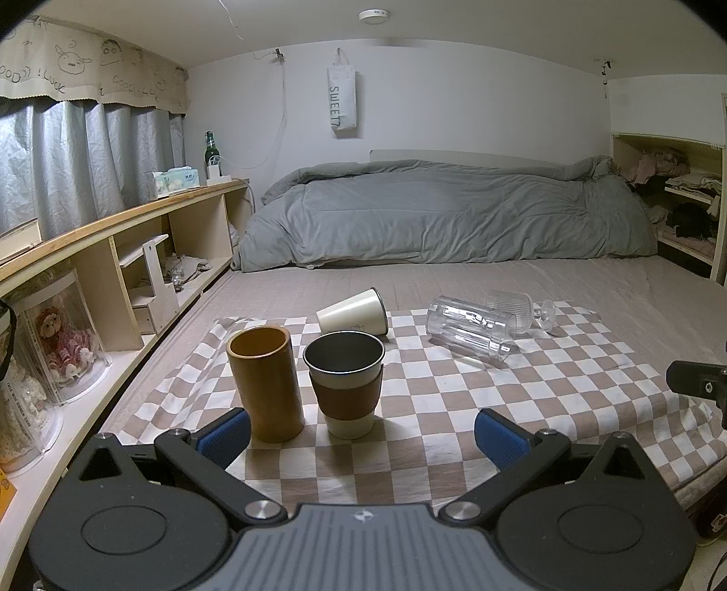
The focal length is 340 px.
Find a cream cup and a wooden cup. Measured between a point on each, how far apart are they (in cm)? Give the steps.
Cream cup: pixel (352, 314), depth ~ 55.0 cm
Wooden cup: pixel (266, 382), depth ~ 34.2 cm
Offset in the image plane ~ 11.6 cm
Depth offset = 55.0 - 34.2 = 20.8 cm
Straight-line distance = sqrt(offset in the image plane**2 + depth offset**2) = sqrt(11.6**2 + 20.8**2) = 23.8 cm
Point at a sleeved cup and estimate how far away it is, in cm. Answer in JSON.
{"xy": [346, 382], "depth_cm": 33.5}
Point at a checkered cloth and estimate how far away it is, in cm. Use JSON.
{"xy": [455, 400], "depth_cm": 43.1}
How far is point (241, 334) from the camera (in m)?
0.369
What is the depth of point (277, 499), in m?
0.328
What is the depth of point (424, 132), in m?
1.367
